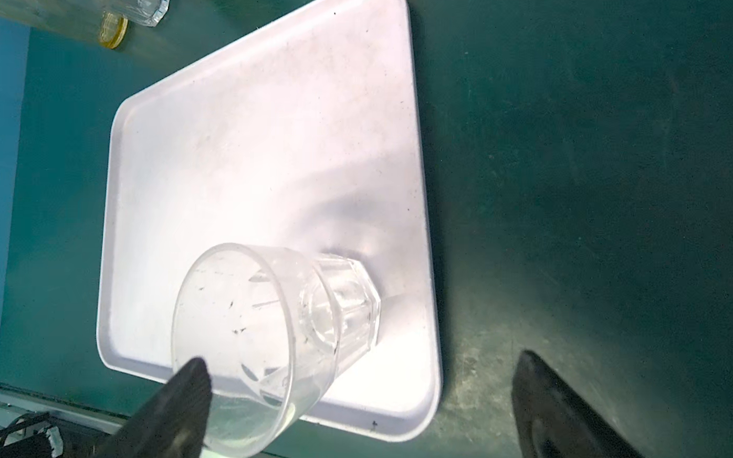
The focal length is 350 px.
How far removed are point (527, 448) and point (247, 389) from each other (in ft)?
0.478

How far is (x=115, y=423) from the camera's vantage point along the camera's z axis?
1.269 feet

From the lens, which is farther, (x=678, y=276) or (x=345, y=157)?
(x=345, y=157)

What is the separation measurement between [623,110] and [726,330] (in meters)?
0.093

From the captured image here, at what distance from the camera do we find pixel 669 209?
0.160m

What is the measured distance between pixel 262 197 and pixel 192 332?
4.73 inches

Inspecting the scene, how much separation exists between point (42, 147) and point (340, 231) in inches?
24.33

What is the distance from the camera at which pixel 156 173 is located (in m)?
0.367

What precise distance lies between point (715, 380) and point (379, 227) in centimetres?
16.0

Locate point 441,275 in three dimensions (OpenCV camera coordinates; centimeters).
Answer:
(4.3, 2.3, 21.2)

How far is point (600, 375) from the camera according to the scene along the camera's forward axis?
6.93 inches

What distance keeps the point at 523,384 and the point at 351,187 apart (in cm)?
16.4

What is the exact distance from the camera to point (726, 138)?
150mm

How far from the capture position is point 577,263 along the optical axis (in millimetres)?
178

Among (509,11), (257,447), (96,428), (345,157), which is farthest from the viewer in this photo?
(96,428)

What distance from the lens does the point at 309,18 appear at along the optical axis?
10.22 inches

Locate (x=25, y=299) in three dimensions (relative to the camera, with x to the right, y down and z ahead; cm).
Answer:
(-52.3, 9.8, 54.6)

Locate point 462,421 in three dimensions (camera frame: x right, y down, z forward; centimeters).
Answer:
(5.1, 9.3, 20.8)

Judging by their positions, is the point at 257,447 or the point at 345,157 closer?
the point at 257,447

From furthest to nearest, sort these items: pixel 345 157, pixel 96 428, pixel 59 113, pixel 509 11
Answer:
pixel 59 113 → pixel 96 428 → pixel 345 157 → pixel 509 11

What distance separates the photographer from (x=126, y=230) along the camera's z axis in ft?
1.285

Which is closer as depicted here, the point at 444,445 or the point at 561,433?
the point at 561,433

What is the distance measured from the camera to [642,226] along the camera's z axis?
165mm
